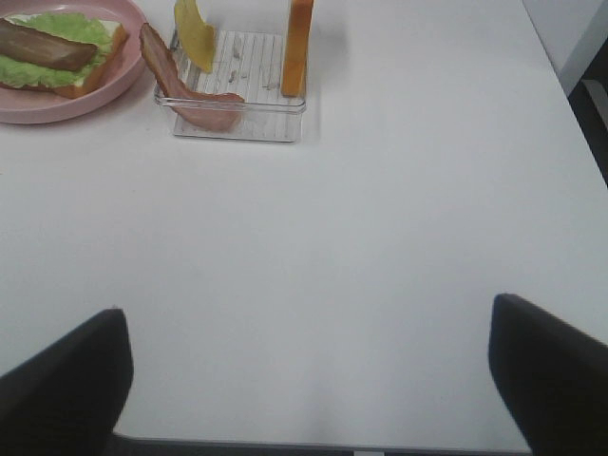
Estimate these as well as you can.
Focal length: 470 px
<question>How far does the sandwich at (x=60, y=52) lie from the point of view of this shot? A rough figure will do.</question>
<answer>Approximately 46cm.</answer>
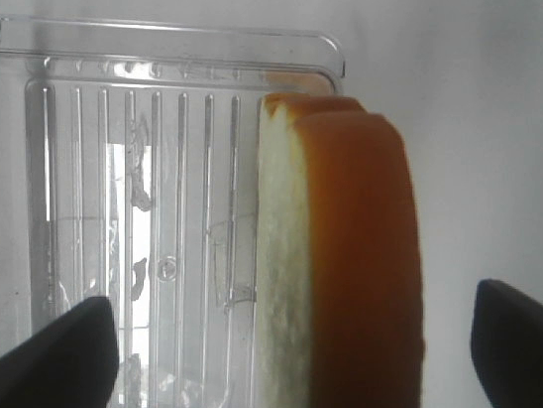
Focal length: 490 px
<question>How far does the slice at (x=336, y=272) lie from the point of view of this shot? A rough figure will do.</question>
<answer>Approximately 8cm.</answer>
